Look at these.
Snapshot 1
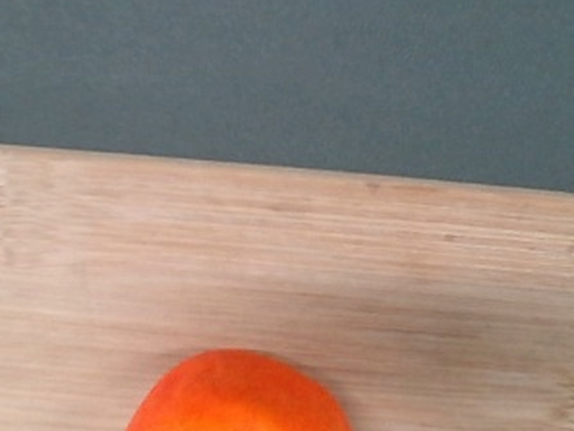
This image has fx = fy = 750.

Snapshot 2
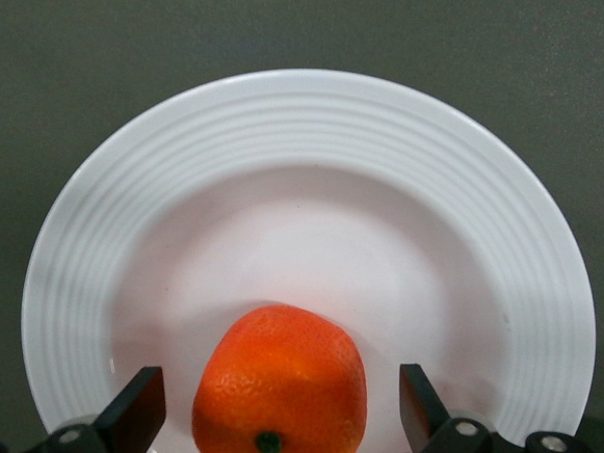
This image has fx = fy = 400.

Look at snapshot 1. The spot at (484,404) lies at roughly 23 centimetres from the camera.
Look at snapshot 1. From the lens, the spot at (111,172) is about 22 centimetres away.
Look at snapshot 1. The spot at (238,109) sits 23 centimetres from the camera.
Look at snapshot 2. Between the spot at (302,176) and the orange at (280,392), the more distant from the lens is the spot at (302,176).
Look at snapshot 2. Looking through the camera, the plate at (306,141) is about 14 centimetres away.
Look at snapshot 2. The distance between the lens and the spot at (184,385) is 17 centimetres.
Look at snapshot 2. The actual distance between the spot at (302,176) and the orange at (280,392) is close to 8 centimetres.
